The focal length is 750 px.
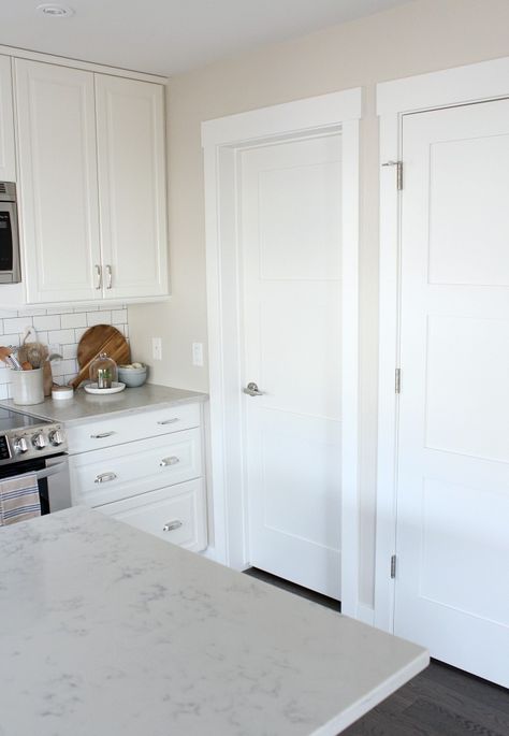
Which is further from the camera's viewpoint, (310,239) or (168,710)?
(310,239)

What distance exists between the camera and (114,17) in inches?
106

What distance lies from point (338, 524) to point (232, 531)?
0.62m

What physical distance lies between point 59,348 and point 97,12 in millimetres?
1652

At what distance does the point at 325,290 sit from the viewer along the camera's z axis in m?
3.20

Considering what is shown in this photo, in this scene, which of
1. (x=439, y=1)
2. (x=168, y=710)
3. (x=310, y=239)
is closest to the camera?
(x=168, y=710)

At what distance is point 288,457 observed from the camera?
347 centimetres

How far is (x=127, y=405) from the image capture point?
11.1ft

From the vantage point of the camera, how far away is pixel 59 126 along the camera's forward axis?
3.23 metres

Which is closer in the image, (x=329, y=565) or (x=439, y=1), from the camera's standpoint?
(x=439, y=1)

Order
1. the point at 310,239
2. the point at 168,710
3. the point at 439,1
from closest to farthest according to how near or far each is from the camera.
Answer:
the point at 168,710, the point at 439,1, the point at 310,239

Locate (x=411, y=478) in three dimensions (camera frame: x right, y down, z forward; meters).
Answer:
(0.60, 0.42, 2.85)

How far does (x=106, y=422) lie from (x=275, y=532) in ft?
3.22

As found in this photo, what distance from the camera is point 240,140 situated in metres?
3.26

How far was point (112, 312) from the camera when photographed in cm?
394

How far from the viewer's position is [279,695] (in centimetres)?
114

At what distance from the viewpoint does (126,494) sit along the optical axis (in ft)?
11.0

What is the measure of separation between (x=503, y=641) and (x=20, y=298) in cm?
234

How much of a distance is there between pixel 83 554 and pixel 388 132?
187cm

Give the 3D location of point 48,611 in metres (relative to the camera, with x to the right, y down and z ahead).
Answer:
(-0.38, 0.46, 1.40)

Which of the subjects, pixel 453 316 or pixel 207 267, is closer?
pixel 453 316

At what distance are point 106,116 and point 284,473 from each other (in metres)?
1.82

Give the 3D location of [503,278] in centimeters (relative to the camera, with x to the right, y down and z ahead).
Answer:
(83, -30, 252)
